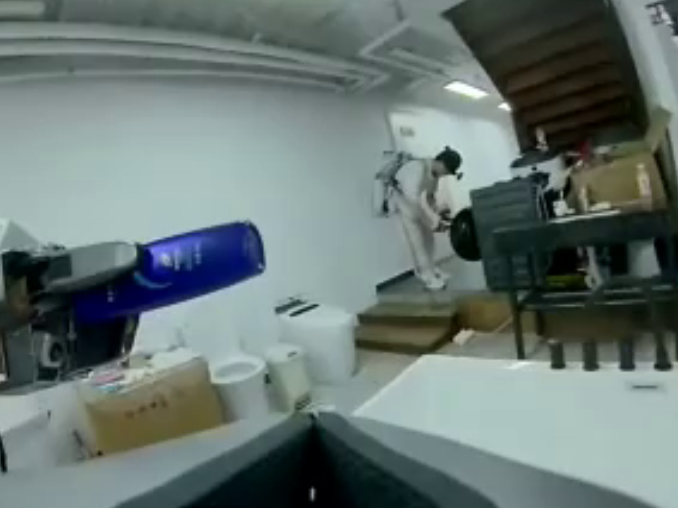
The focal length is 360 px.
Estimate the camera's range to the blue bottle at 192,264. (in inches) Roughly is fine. 11 inches
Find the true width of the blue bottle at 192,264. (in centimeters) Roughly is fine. 5 centimeters
